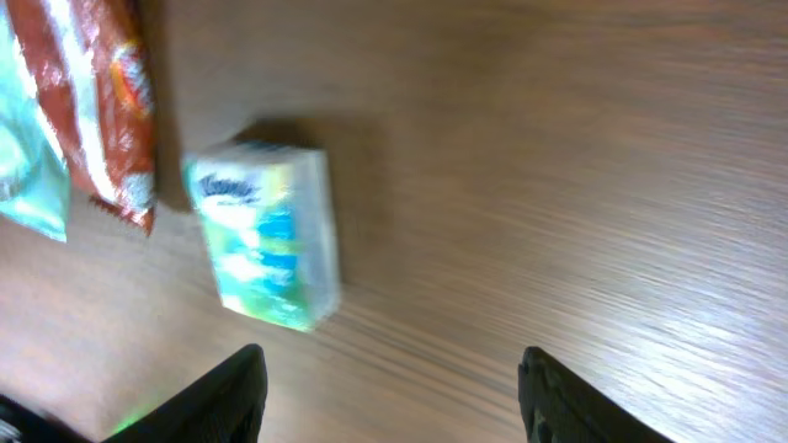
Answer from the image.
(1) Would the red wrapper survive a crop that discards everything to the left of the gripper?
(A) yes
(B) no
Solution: (B) no
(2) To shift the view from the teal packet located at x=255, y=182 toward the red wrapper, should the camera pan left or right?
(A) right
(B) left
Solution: (B) left
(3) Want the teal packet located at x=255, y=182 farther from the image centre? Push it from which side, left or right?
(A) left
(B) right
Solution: (B) right
